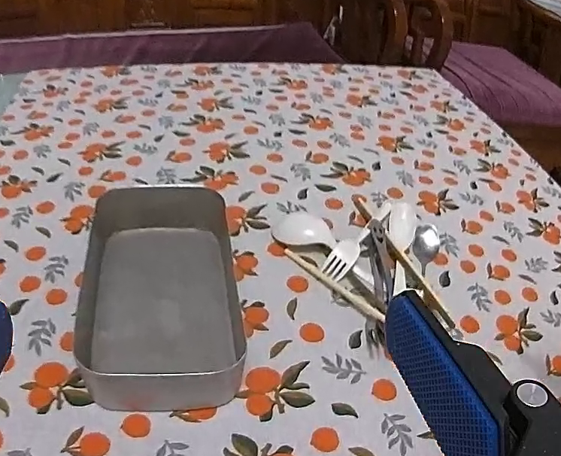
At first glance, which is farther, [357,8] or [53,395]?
[357,8]

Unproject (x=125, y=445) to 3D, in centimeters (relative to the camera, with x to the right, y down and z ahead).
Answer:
(-10.2, 15.8, 29.1)

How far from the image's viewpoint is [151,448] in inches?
11.55

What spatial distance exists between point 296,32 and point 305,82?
2.074ft

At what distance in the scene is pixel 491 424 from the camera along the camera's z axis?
75mm

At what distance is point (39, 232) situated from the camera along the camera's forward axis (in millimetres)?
436

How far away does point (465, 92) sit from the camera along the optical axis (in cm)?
109.1

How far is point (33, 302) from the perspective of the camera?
37.0 centimetres

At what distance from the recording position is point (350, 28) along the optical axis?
1186 mm

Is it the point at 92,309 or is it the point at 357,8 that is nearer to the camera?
the point at 92,309

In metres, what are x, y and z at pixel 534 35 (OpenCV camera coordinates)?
(0.974, -0.656, 1.423)

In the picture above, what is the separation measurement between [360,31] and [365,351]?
0.971 meters

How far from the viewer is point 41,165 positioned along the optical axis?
20.67 inches

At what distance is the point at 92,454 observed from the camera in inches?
11.01

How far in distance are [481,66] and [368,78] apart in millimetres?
655

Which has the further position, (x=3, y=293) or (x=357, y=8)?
(x=357, y=8)

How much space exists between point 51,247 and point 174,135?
0.838ft
